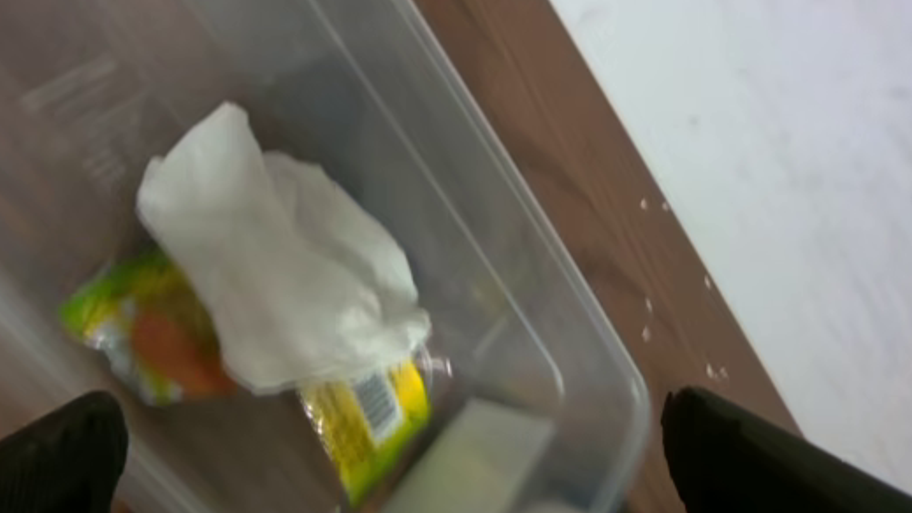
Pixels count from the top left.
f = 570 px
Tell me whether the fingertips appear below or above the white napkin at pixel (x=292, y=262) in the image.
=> Below
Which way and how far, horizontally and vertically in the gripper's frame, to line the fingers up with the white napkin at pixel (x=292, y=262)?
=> Left by 3.6 centimetres and down by 3.0 centimetres
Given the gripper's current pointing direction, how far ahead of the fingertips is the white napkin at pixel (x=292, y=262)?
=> Approximately 10.2 centimetres
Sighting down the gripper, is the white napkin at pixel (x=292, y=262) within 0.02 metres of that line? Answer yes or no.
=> No
